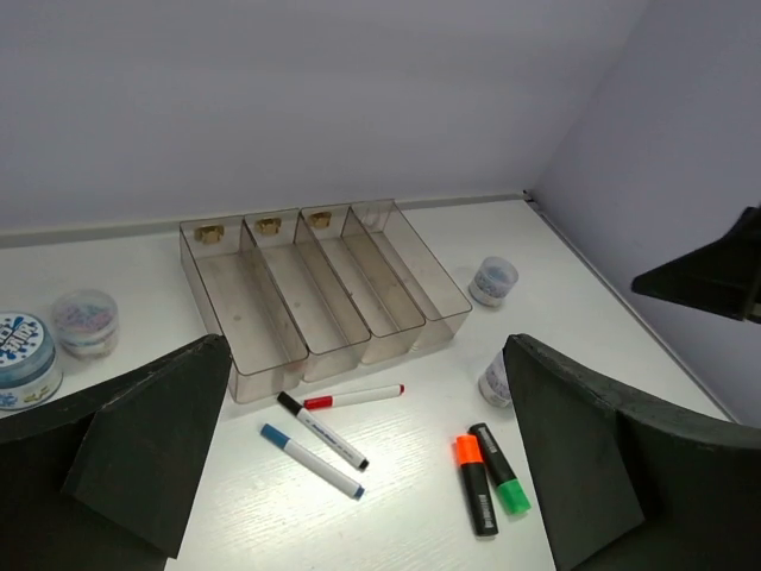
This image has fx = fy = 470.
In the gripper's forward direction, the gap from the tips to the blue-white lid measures 5.3 inches.
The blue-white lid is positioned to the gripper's left.
